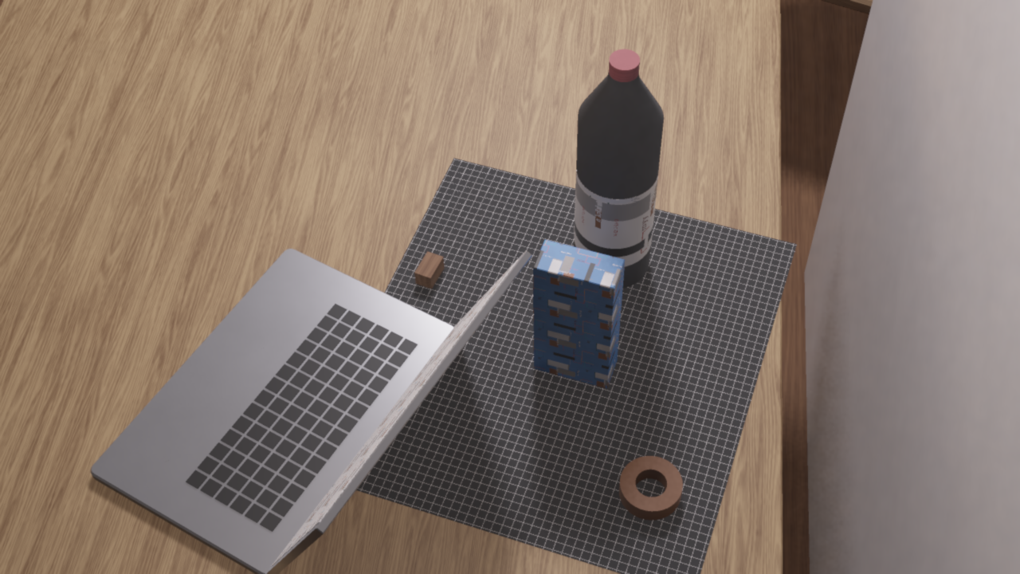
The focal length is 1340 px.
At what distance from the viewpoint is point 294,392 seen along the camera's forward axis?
1431 mm

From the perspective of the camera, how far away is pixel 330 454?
1384 mm

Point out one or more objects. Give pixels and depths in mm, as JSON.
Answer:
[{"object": "laptop", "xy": [284, 410], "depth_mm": 1419}]

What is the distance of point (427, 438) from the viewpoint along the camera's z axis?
1409mm

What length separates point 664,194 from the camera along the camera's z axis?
1610 mm

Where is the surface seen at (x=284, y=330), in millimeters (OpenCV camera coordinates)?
(-249, 48, 1483)

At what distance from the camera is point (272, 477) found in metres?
1.370

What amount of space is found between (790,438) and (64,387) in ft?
4.412

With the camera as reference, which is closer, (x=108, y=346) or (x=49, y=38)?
(x=108, y=346)

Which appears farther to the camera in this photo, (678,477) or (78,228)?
(78,228)

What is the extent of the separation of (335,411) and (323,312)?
13.3cm

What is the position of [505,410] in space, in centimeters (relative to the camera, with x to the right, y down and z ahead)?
(-0.5, 13.2, 142.7)

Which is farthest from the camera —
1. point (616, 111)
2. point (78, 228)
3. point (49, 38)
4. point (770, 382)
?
point (49, 38)

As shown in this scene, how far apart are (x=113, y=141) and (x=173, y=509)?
21.57 inches

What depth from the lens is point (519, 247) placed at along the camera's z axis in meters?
1.564

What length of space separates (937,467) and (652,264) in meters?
0.384

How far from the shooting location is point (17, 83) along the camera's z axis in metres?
1.749

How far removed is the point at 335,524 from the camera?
135.0cm
